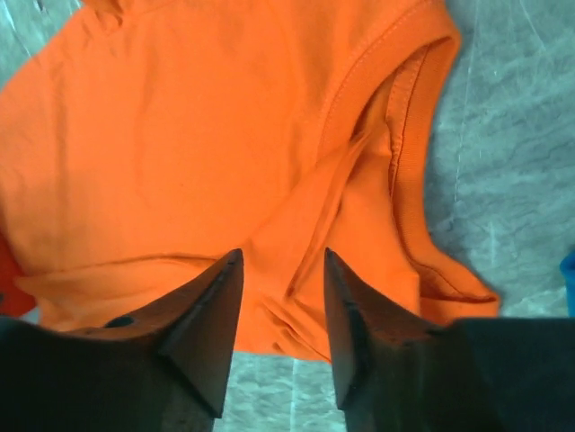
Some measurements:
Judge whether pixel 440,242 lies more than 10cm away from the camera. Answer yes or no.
Yes

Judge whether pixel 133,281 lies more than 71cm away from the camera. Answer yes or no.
No

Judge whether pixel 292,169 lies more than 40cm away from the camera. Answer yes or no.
No

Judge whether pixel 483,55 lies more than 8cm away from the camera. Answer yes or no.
Yes

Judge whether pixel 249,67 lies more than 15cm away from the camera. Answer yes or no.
Yes

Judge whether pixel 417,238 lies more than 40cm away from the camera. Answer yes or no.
No

